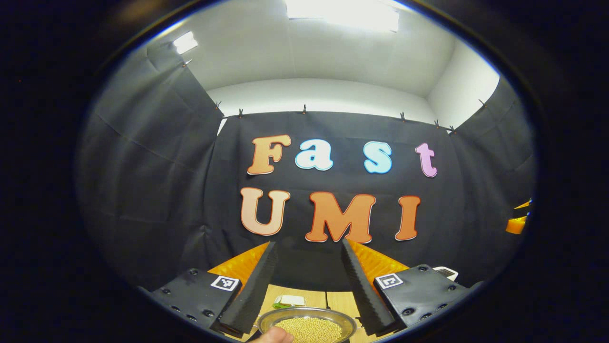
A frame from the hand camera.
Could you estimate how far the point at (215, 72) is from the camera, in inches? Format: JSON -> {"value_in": 54.4}
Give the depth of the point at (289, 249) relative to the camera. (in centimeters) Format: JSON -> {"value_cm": 71.7}
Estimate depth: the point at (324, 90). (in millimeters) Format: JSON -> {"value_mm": 1569}
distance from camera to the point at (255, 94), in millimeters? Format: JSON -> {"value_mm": 1604}
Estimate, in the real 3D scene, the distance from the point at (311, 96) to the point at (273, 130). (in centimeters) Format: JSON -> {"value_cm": 97.0}
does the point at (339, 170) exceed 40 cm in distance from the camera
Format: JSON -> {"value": true}
